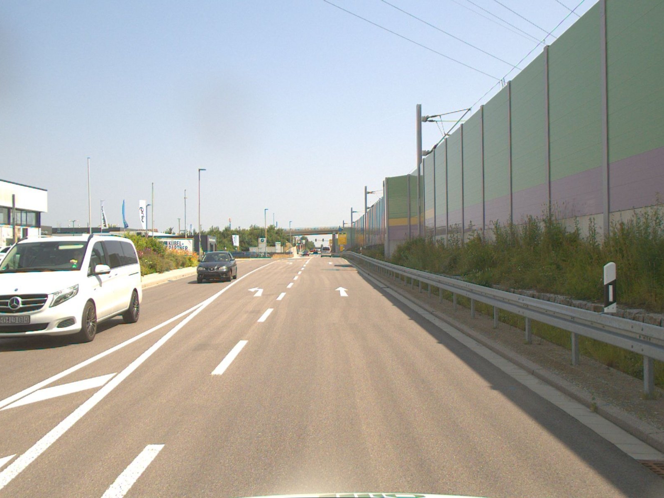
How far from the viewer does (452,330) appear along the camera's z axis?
43.1 ft

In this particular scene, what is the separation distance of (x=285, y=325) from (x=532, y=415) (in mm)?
7928

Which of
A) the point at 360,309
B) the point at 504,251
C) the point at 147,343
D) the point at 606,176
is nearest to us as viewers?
the point at 147,343

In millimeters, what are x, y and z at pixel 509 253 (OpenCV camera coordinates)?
(5400, 133, 20326)

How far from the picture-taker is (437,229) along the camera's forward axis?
3681 cm

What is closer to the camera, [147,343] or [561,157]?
[147,343]

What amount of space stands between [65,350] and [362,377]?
216 inches

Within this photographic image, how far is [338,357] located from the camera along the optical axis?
378 inches

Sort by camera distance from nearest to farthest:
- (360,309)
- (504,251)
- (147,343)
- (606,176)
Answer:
(147,343) → (606,176) → (360,309) → (504,251)

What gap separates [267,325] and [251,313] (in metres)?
2.58

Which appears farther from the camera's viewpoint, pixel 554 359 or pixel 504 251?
pixel 504 251

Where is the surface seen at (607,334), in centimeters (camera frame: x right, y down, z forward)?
(314, 93, 763)

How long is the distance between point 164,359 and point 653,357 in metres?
6.35

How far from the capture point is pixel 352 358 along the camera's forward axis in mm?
9524

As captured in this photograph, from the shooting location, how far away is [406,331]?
12.6m

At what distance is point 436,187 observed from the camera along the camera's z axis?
36.3 meters

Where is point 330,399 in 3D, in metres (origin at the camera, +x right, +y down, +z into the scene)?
(-0.01, 1.50, 7.04)

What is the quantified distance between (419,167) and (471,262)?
2332 cm

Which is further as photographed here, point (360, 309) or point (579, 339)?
point (360, 309)

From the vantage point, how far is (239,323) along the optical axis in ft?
46.8

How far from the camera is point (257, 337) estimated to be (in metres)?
11.7

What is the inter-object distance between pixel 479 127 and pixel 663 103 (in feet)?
46.9

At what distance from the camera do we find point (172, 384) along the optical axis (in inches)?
305
